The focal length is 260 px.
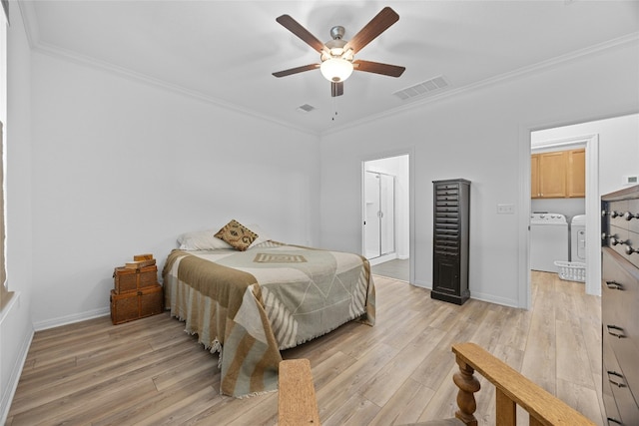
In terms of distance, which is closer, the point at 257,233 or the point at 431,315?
the point at 431,315

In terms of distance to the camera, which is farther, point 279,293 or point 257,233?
point 257,233

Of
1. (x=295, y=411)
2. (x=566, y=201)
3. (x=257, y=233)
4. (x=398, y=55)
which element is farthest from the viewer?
(x=566, y=201)

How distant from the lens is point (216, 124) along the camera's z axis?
366cm

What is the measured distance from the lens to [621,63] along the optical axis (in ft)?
7.86

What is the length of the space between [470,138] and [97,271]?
4.61 meters

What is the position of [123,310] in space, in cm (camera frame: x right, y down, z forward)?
(-195, 97, 255)

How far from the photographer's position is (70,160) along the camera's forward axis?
258 cm

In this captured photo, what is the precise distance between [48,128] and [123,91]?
803mm

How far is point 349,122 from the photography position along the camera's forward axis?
4.54m

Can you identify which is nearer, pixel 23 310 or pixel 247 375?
pixel 247 375

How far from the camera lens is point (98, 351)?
205 centimetres

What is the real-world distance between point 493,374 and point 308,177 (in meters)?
4.39

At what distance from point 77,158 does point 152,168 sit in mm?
656

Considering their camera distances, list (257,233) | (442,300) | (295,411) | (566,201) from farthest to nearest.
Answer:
1. (566,201)
2. (257,233)
3. (442,300)
4. (295,411)

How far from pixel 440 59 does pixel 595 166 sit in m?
2.59

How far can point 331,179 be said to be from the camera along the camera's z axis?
16.4ft

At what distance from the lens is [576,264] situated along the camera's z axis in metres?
3.94

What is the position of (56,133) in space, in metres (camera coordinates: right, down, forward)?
(-2.57, -0.78, 2.51)

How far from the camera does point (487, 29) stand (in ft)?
7.38

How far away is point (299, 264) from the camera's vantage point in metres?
2.31

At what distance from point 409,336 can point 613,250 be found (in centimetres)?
155

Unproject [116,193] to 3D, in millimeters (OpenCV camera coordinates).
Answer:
(-2248, -221, 2838)
